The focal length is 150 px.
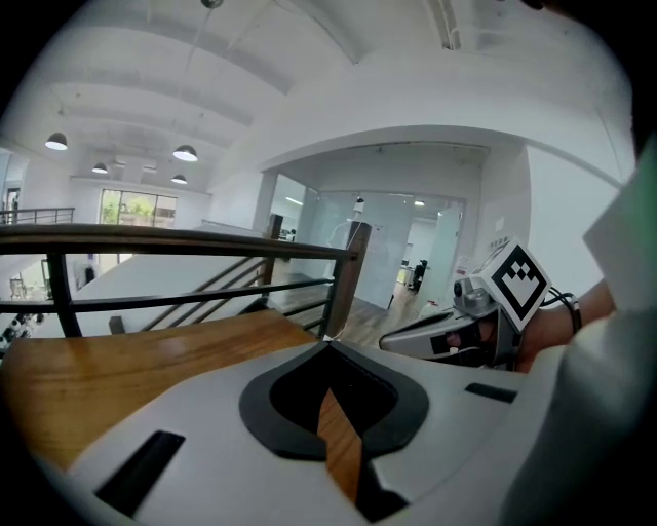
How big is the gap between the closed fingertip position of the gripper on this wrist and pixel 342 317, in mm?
1417

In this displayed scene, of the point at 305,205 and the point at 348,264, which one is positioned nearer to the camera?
the point at 348,264

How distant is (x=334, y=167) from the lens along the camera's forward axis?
3451mm

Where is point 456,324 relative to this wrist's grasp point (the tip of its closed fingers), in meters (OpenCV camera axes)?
(0.125, 0.007, 0.017)

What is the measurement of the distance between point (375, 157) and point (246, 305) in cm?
353.0

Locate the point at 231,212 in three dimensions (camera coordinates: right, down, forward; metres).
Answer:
(-2.371, -1.343, 3.416)

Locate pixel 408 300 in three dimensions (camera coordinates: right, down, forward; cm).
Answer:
(216.5, 92.3, 381.4)

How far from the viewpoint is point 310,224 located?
4.074 metres

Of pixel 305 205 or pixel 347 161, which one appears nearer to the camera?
pixel 347 161

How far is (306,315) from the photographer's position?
2.072 m

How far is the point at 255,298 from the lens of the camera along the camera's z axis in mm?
2226

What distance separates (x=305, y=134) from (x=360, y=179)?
186.9cm

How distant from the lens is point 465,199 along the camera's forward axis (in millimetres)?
2038

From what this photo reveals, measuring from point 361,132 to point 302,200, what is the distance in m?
2.797

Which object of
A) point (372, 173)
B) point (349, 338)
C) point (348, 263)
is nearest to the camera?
point (348, 263)

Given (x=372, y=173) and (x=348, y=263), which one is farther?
(x=372, y=173)

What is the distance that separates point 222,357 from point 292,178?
3.660 meters

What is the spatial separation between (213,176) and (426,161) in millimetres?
6016

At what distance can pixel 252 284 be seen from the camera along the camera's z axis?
2177 millimetres

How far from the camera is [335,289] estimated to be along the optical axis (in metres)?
1.201

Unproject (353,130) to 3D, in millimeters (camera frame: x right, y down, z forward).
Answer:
(262, -1313, 1221)

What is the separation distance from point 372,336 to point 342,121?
2.564 metres

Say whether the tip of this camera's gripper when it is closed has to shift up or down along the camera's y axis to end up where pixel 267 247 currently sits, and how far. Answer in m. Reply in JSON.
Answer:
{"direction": "up", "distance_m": 0.136}

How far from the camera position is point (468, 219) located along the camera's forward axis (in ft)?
6.643

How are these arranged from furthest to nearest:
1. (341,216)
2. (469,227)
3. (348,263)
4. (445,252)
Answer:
1. (341,216)
2. (445,252)
3. (469,227)
4. (348,263)

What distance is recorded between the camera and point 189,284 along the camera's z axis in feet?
4.882

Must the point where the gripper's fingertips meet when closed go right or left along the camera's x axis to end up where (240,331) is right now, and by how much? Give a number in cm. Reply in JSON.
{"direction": "left", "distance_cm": 30.2}
